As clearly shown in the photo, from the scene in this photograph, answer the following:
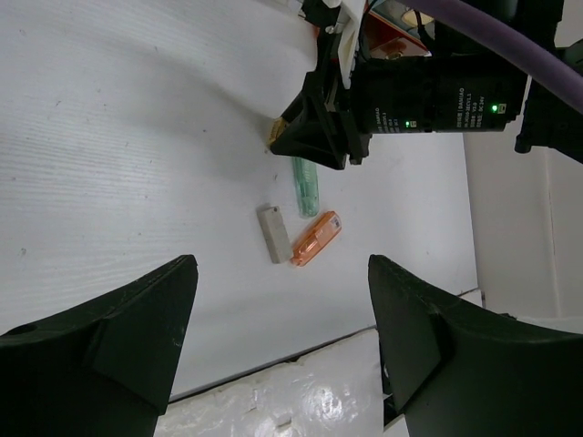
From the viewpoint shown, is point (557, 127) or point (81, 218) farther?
point (81, 218)

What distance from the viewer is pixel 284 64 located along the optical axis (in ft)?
1.29

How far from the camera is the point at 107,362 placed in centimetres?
7.9

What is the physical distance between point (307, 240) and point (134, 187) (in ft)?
0.60

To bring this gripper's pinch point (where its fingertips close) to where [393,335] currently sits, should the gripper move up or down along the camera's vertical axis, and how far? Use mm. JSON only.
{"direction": "down", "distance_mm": 19}

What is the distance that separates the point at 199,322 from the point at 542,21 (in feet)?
1.01

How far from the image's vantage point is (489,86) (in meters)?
0.23

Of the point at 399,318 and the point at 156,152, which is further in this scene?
the point at 156,152

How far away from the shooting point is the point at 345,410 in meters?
0.41

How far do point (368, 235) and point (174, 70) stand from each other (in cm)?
30.6

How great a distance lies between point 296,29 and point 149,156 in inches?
9.79

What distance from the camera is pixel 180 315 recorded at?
5.02 inches

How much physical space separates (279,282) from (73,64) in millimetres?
247

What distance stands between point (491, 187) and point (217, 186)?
644 mm

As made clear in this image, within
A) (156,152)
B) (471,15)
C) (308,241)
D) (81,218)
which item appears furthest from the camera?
(308,241)

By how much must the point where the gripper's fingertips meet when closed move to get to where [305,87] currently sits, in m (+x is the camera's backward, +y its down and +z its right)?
(-0.106, -0.114, 0.014)

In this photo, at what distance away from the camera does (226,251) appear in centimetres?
31.8

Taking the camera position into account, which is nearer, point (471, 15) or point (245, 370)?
point (471, 15)

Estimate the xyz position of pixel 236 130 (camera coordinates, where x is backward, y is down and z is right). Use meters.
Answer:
(-0.338, -0.088, -0.055)

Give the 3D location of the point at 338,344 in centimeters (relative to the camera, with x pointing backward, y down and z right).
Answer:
(-41.1, 14.0, 5.1)

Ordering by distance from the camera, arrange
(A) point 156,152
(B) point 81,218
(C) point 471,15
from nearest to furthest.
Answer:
(C) point 471,15 < (B) point 81,218 < (A) point 156,152

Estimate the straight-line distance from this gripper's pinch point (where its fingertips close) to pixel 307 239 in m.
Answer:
0.23

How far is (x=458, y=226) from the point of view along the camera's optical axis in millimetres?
702

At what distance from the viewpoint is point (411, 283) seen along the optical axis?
10.6 centimetres

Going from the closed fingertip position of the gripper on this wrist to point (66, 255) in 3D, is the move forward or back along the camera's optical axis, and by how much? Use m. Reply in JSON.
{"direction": "forward", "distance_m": 0.081}

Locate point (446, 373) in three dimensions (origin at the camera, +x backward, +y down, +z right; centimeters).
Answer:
(-7.4, 3.1, 3.2)

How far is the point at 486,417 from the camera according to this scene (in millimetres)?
63
